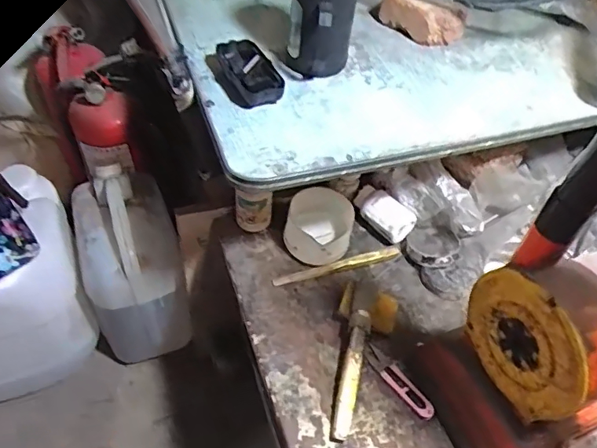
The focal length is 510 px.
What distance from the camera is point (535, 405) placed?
45.0 centimetres

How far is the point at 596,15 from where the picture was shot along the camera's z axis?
0.73m

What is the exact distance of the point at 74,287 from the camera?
2.633ft

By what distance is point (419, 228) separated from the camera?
2.386 feet

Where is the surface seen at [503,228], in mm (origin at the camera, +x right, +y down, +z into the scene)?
(268, 6, 671)

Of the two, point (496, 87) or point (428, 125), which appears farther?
point (496, 87)

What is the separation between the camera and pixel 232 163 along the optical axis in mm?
531

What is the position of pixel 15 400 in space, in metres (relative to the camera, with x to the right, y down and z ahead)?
(-0.495, 0.308, 0.899)

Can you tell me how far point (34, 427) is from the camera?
2.905 feet

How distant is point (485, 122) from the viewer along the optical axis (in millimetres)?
594

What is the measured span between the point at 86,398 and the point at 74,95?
20.59 inches

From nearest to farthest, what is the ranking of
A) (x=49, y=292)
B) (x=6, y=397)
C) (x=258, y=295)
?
1. (x=258, y=295)
2. (x=49, y=292)
3. (x=6, y=397)

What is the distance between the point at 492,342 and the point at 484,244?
235mm

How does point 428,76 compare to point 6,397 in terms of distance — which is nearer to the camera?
point 428,76

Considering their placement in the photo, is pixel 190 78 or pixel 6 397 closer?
pixel 190 78

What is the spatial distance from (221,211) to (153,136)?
0.37 meters

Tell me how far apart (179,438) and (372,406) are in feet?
1.58

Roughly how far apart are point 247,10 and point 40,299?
1.679 feet

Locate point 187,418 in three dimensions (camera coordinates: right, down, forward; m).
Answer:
(-0.199, 0.348, 0.922)

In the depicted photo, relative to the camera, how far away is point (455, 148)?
580 millimetres

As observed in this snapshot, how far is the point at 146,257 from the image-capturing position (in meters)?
0.78

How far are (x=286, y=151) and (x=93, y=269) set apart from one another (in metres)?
0.42

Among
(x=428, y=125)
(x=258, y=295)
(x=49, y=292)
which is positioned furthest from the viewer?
(x=49, y=292)
